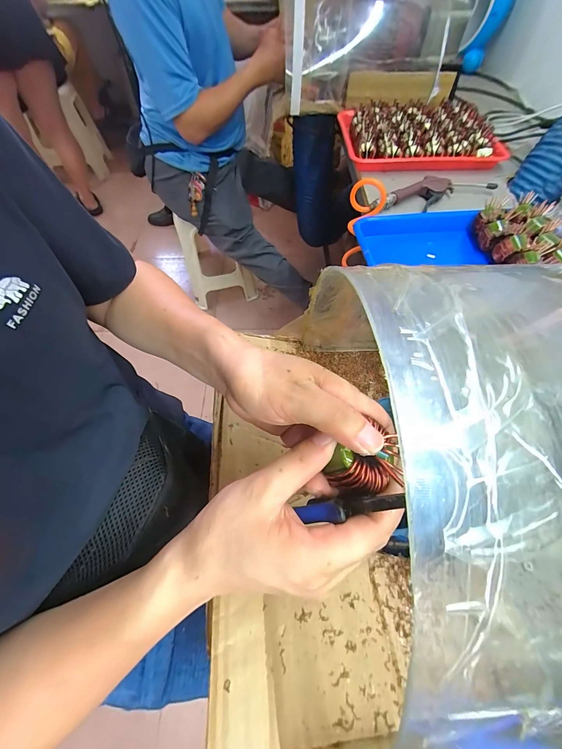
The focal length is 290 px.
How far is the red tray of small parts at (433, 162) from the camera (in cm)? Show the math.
Endpoints: (337, 120), (510, 157)
True size ≈ 39.8 cm
Size in the image = √((510 - 337)² + (157 - 120)²) = 177 px
Distance = focal length × true size / size in the image = 290 × 39.8 / 177 = 65.2 cm
